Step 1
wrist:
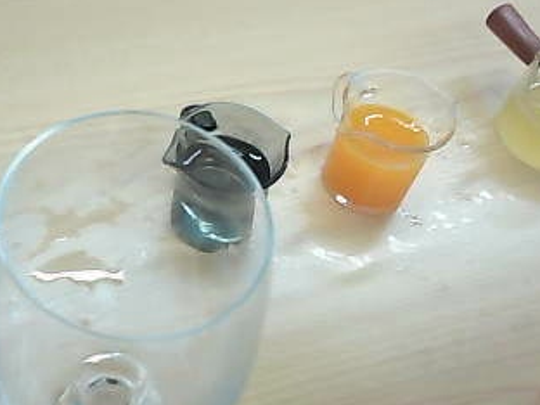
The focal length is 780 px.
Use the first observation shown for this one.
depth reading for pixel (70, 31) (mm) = 494
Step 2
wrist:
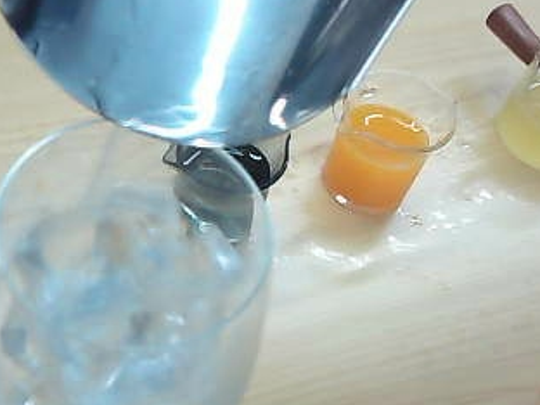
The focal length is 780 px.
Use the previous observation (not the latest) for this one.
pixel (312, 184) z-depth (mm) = 460
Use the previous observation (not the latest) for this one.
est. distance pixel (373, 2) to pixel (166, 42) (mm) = 160
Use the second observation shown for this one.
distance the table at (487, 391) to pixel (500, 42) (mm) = 275
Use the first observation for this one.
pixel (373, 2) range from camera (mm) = 574
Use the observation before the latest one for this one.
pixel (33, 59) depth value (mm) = 472
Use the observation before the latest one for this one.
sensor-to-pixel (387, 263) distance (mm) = 435
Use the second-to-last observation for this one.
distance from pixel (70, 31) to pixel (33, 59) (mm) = 35
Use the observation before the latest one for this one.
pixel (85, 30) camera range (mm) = 498
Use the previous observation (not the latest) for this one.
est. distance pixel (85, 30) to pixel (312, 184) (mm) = 179
